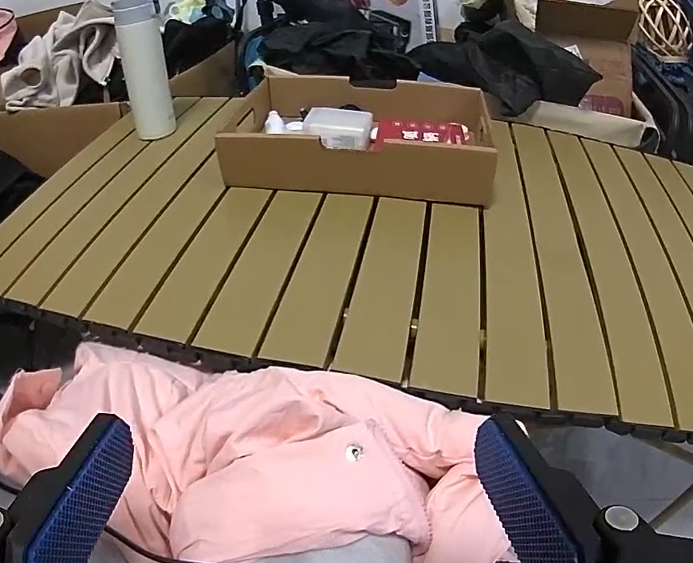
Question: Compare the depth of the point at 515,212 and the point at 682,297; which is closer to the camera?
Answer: point at 682,297

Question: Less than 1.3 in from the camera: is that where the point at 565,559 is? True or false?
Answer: False.

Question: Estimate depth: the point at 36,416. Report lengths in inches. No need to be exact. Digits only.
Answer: 11

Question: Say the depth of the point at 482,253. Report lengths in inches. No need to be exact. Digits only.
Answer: 18

